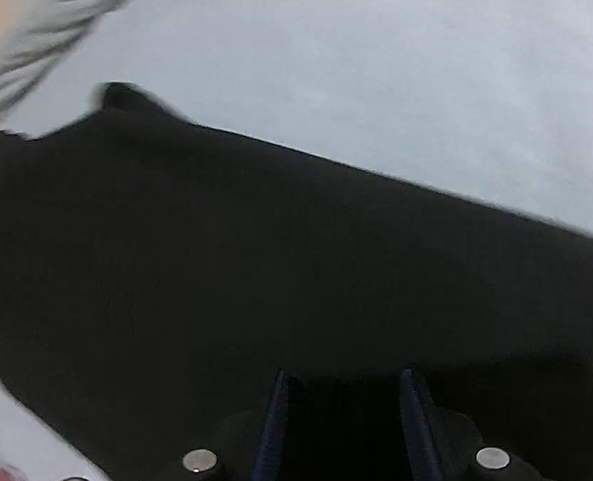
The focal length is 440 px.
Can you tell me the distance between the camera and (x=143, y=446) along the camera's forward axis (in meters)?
0.160

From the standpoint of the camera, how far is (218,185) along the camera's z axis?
0.674ft

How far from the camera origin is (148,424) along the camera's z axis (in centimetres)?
16.3

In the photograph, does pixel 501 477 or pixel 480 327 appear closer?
pixel 501 477

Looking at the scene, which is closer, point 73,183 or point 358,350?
point 358,350

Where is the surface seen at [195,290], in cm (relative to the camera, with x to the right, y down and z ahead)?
(-4.4, 2.1, 18.2)

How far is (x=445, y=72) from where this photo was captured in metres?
0.203

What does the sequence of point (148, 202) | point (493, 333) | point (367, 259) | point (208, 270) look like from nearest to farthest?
point (493, 333), point (367, 259), point (208, 270), point (148, 202)

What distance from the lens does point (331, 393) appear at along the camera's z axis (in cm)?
13.9

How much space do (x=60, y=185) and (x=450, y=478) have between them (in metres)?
0.292

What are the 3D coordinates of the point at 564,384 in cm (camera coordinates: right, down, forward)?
(8.3, 4.5, 11.2)

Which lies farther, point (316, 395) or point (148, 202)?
point (148, 202)

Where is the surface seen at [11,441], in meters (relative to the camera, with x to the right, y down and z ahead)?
(-0.228, 0.149, 0.257)

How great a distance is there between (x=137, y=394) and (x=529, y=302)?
0.526 feet

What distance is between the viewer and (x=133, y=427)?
6.52 inches

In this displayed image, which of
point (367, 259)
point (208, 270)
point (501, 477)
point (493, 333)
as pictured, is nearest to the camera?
point (501, 477)

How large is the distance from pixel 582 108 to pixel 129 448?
24.9 centimetres

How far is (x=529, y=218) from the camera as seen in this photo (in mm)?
143

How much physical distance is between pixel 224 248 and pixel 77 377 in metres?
0.102

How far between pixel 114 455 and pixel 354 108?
207 mm

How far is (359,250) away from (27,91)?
61.1cm

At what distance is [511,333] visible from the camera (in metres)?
0.126

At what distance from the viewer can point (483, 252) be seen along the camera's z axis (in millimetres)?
142
